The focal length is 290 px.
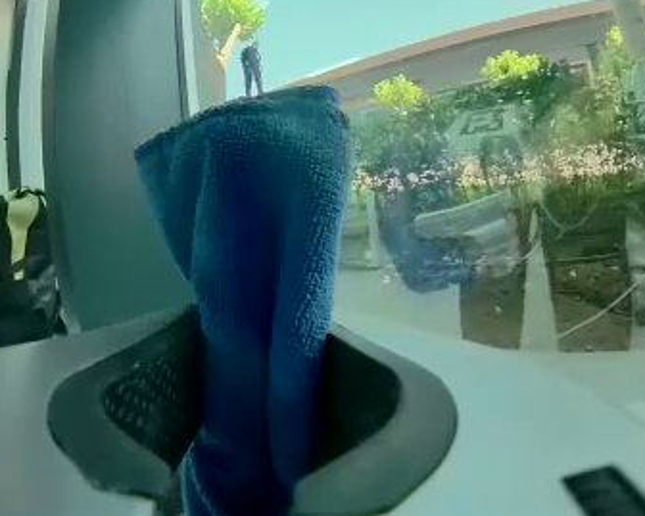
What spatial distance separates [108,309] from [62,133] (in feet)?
0.458

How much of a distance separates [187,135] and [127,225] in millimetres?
166

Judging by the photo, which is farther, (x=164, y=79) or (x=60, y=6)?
(x=164, y=79)

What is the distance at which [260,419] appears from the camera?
0.086 m

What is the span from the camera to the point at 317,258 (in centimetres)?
7.4

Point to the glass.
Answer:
(563, 66)

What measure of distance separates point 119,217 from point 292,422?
0.194 m

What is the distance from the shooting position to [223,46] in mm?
214

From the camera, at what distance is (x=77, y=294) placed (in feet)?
0.556

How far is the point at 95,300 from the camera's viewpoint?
0.182 meters

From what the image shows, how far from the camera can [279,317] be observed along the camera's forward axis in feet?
0.253

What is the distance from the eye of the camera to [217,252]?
75 millimetres

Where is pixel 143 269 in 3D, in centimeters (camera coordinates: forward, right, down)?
(21.3, -14.4, 1.7)

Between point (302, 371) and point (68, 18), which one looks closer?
point (302, 371)

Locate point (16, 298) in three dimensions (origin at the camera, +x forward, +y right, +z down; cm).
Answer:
(46.3, -67.9, 15.4)

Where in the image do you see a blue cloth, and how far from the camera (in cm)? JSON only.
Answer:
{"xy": [258, 258], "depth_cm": 7.5}

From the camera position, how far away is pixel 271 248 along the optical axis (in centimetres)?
7.5
